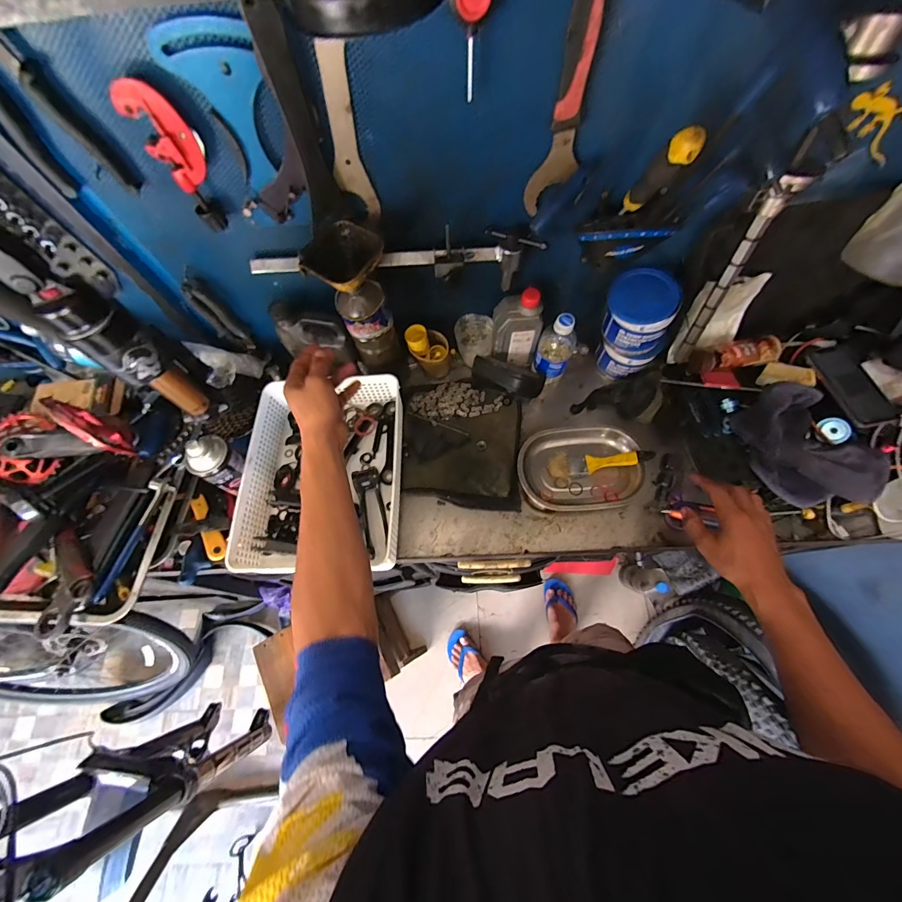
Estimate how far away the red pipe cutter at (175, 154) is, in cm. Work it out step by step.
Opposite edges: (112, 81), (227, 224)
True size across the line of sight ≈ 21.0 cm
Size in the image = √((227 - 112)² + (224 - 81)²) = 184 px
Focal length ≈ 380 px
Depth = focal length · true size / size in the image = 380 · 21.0 / 184 = 43.4 cm
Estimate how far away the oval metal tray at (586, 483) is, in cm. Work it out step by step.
Opposite edges: (518, 469), (644, 469)
True size across the line of sight ≈ 22.4 cm
Size in the image = 644 - 518 = 126 px
Depth = focal length · true size / size in the image = 380 · 22.4 / 126 = 67.6 cm
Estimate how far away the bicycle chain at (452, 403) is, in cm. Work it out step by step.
Opposite edges: (408, 410), (507, 396)
True size across the line of sight ≈ 19.5 cm
Size in the image = √((507 - 408)² + (410 - 396)²) = 100 px
Depth = focal length · true size / size in the image = 380 · 19.5 / 100 = 74.1 cm
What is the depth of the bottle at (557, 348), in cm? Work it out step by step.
Opposite edges: (575, 318), (545, 381)
True size across the line of sight ≈ 12.7 cm
Size in the image = √((575 - 545)² + (381 - 318)²) = 70 px
Depth = focal length · true size / size in the image = 380 · 12.7 / 70 = 68.9 cm
